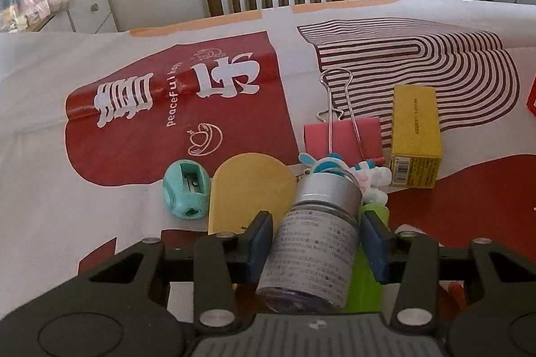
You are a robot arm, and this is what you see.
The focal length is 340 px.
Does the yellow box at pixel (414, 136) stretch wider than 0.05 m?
no

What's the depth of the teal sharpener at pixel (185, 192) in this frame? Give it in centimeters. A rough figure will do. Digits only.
18

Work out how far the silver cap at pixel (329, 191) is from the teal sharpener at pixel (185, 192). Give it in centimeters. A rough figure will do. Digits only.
8

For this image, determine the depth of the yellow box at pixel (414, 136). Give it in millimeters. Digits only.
200

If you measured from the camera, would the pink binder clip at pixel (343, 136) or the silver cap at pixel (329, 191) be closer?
silver cap

